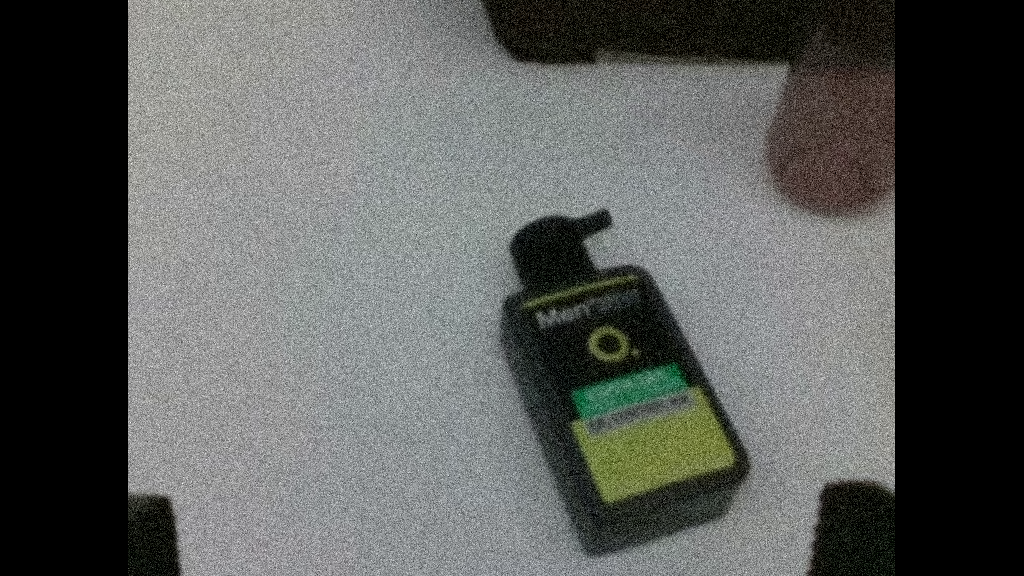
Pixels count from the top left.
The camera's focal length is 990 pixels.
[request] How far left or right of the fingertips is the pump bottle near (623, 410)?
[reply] 5.7 centimetres right
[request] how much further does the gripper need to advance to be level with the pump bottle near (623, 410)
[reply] 22.3 centimetres
